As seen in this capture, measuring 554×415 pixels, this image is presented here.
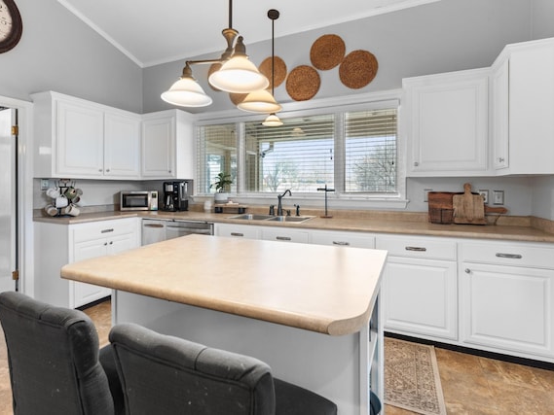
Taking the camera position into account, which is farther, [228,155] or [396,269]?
[228,155]

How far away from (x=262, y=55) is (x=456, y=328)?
3.37 metres

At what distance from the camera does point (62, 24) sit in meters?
3.52

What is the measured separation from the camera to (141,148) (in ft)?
13.7

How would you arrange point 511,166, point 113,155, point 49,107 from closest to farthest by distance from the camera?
point 511,166, point 49,107, point 113,155

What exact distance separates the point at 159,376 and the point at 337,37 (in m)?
3.61

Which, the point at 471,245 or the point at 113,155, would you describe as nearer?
the point at 471,245

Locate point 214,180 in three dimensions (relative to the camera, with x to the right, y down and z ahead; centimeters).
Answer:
(-82, -36, 427)

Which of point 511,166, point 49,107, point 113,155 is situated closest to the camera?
point 511,166

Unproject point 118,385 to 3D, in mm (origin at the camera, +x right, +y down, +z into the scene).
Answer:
(-517, 580, 1048)

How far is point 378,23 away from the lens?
3.28 meters

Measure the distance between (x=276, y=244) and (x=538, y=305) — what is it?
1816mm

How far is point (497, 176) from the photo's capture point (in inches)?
105

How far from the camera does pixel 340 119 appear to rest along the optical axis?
3507 millimetres

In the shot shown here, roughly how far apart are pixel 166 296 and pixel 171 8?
3531 millimetres

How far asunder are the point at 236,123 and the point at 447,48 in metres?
2.37

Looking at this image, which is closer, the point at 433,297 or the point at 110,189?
the point at 433,297

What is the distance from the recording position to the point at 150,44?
162 inches

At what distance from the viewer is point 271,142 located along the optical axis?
389cm

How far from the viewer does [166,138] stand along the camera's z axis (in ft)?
13.2

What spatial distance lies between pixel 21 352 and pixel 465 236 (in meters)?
2.52

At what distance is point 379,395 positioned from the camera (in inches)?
57.8

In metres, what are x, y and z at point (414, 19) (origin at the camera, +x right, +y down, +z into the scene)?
(1.31, -1.80, 3.14)
